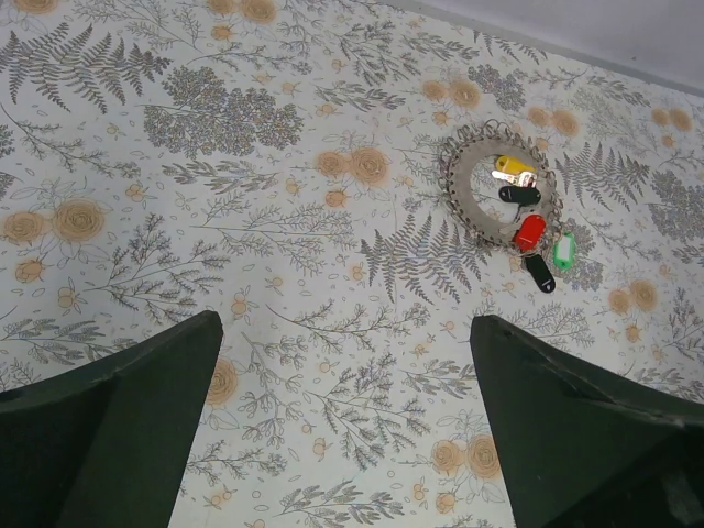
From the camera's view, the red key at pixel (526, 237) is located, with respect to the hand, on the right.
To be in the horizontal centre of the wrist-camera image, the black key at pixel (536, 266) would need to be nudged to the left.
